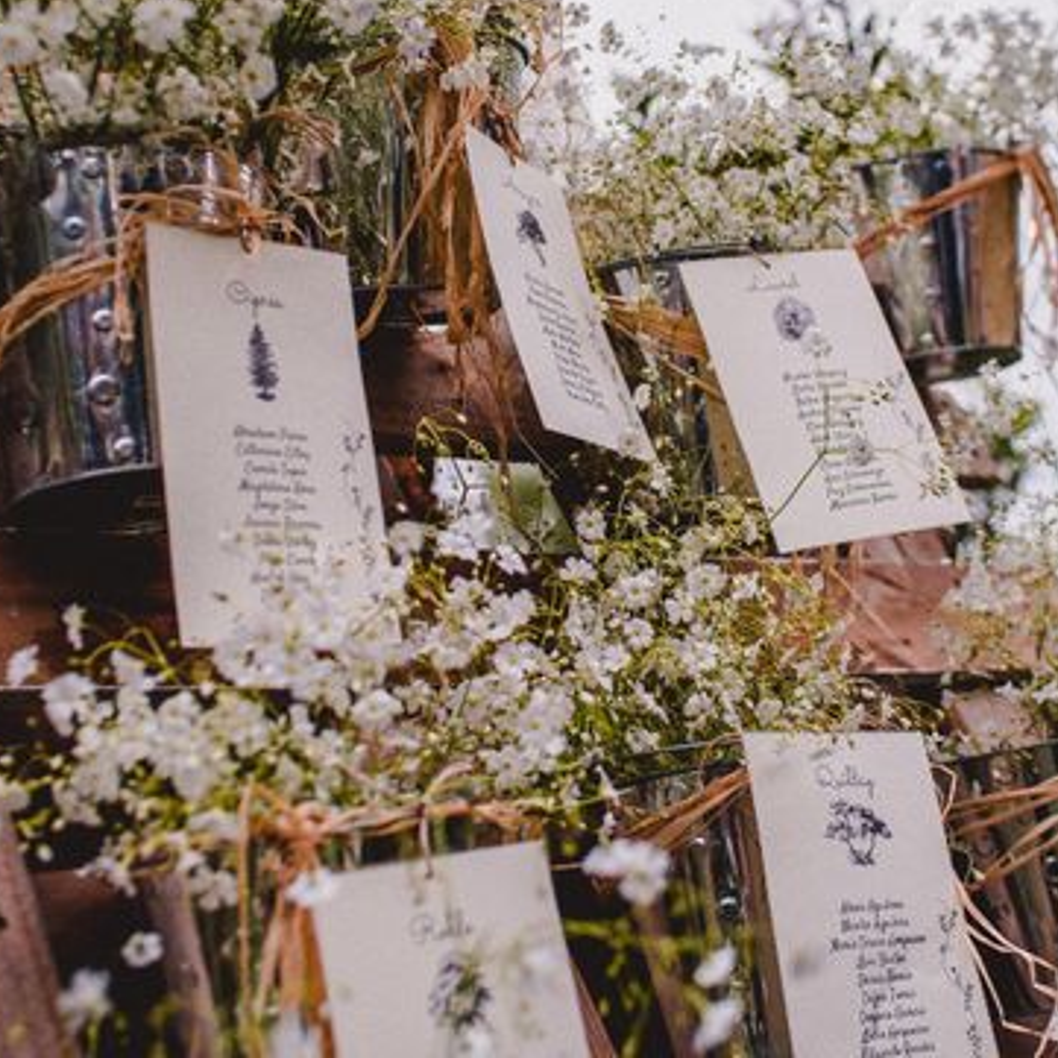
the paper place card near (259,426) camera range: 112.6 cm
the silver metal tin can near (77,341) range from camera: 110.2 cm
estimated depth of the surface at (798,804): 120.5 cm
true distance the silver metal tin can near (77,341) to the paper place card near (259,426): 7.3 cm
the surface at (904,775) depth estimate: 125.0 cm
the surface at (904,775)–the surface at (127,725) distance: 37.4 cm
